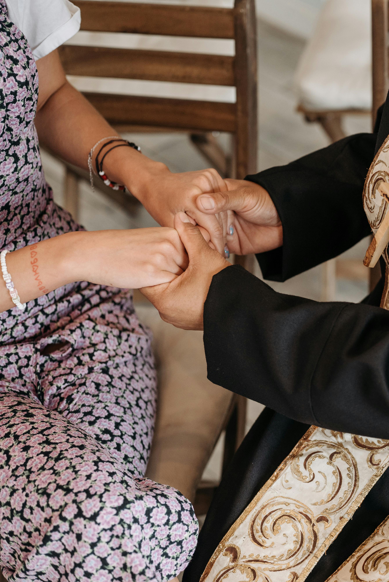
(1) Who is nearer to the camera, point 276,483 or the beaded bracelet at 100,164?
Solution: point 276,483
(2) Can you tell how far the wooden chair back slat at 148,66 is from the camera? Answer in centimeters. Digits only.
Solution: 127.2
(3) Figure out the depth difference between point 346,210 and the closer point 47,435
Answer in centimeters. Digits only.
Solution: 16.4
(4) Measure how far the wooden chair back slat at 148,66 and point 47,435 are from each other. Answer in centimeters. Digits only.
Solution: 65.3
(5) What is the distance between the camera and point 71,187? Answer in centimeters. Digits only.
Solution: 162.4
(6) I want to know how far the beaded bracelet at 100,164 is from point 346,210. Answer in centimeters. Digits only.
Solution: 34.1
